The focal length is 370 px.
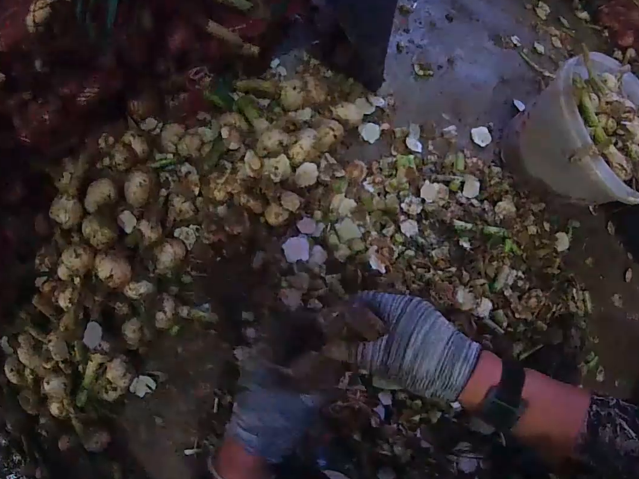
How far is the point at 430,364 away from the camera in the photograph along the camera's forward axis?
0.890 feet

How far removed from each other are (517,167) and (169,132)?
0.595 meters

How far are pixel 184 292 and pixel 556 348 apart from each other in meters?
0.674

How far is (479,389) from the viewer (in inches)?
10.10

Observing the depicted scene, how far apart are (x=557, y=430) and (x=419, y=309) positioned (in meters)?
0.159

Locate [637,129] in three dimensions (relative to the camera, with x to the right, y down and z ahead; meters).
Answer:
(0.483, -0.200, 0.403)

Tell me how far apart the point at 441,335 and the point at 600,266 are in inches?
24.81

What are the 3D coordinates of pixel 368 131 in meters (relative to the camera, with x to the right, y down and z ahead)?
(0.084, -0.193, 0.638)

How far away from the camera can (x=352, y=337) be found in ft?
0.995

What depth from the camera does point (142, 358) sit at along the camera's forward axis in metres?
0.550

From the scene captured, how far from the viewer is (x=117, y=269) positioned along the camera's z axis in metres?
0.453

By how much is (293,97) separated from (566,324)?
634 mm

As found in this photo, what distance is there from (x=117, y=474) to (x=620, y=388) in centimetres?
109.4

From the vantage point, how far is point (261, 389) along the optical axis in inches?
11.48

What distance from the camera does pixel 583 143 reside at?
16.29 inches

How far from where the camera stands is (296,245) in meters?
0.588

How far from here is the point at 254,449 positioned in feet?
0.874

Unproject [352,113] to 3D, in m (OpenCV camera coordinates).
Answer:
(0.052, -0.216, 0.606)
